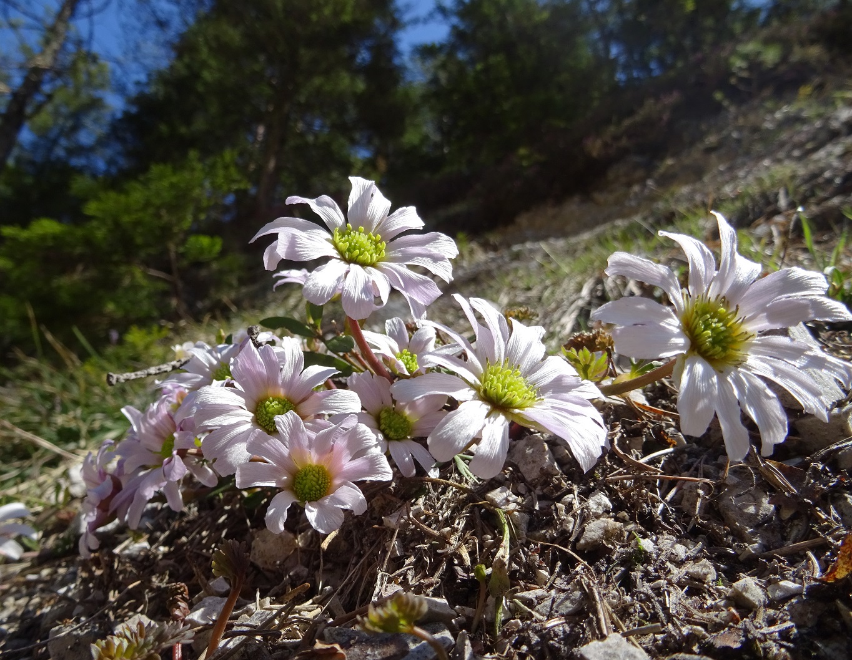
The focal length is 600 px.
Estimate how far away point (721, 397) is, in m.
0.073
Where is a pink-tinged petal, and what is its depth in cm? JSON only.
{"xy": [732, 267], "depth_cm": 8.1}
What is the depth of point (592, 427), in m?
0.074
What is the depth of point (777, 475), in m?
0.086
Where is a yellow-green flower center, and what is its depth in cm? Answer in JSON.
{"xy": [715, 332], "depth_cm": 7.8}
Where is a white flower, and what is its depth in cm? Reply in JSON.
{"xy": [506, 393], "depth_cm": 7.8}
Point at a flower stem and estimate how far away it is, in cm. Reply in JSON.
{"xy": [639, 380], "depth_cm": 8.4}
